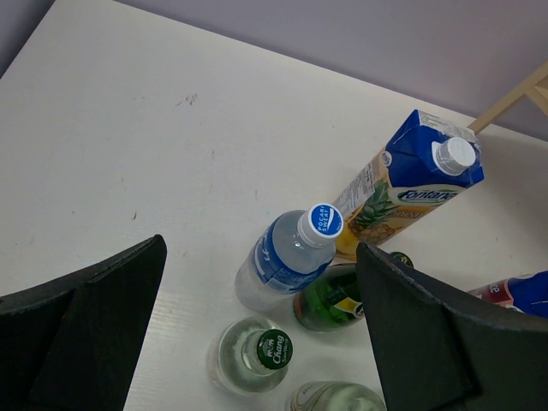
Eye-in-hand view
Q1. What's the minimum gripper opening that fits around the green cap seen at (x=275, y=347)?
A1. 0.026 meters

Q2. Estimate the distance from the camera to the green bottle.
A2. 0.344 meters

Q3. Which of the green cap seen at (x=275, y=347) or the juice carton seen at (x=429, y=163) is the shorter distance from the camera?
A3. the green cap

